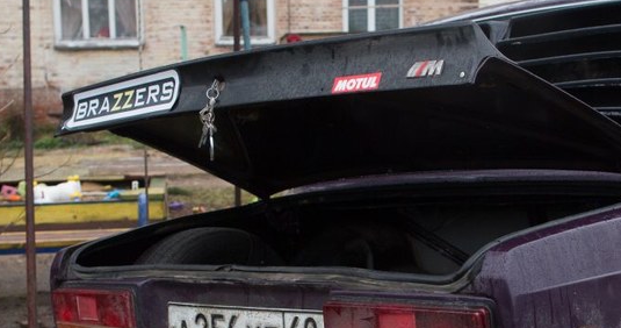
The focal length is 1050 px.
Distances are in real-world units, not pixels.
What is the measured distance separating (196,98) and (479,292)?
97 centimetres

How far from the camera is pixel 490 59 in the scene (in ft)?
6.82

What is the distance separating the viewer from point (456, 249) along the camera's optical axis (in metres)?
3.20

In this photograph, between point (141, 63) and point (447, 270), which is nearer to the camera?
point (447, 270)

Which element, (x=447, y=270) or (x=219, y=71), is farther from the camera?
(x=447, y=270)

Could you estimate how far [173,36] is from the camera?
20017 mm

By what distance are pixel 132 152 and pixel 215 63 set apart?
46.7 ft

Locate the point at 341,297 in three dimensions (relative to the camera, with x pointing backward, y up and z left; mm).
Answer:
(-2227, -281, -67)

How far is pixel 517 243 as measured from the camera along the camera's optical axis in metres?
2.05

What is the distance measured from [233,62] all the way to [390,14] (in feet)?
58.5

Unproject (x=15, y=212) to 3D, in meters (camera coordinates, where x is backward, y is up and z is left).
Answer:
(-7.06, -0.31, 1.87)

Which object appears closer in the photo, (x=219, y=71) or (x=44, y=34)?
(x=219, y=71)

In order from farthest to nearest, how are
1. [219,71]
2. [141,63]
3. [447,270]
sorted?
[141,63], [447,270], [219,71]

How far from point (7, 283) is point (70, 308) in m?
5.26

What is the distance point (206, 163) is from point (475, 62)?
157cm

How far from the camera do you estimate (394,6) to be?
20096 millimetres

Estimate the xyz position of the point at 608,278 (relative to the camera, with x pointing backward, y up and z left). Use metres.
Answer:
(-2.12, -0.24, -0.62)

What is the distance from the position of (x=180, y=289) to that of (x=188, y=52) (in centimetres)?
1749

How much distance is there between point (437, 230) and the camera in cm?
327

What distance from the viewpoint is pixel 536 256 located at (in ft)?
6.70

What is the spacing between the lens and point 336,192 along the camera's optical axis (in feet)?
10.9

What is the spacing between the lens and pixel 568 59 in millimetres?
3147

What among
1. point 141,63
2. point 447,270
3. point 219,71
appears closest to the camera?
point 219,71
